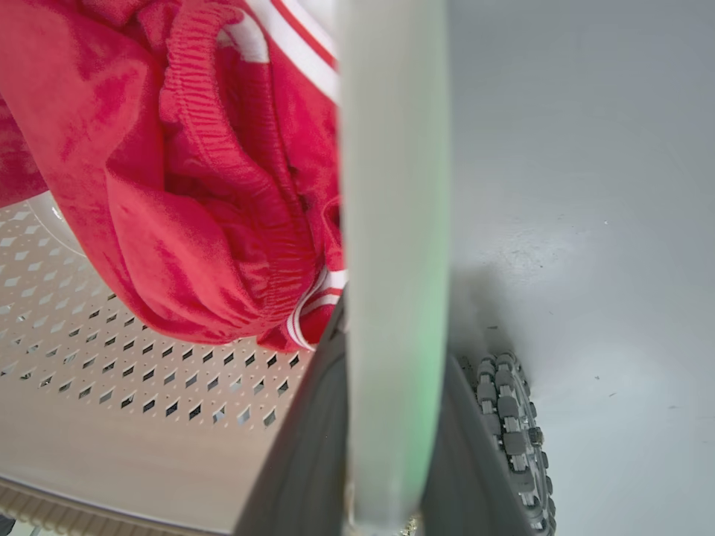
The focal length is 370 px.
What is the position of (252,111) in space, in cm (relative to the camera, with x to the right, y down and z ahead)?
(-4.3, -6.4, 15.2)

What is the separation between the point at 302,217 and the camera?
6.46 inches

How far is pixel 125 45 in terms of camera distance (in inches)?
5.59

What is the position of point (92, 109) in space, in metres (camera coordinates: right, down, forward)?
(-0.105, -0.063, 0.148)

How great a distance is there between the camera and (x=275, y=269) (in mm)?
159

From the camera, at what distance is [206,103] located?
14.4 cm

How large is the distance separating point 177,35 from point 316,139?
0.062 m

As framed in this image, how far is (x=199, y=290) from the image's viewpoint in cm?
15.6

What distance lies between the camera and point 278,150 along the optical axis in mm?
154

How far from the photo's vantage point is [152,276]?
0.156 m

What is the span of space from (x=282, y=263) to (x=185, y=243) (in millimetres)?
38

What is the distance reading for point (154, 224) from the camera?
0.140 metres

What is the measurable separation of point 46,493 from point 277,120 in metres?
0.174

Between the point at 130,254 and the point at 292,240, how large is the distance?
0.065m

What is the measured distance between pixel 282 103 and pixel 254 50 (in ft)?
0.072

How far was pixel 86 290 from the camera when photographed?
236 mm

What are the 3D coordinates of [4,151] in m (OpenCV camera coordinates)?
(-0.198, -0.065, 0.208)

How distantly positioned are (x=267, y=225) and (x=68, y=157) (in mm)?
92
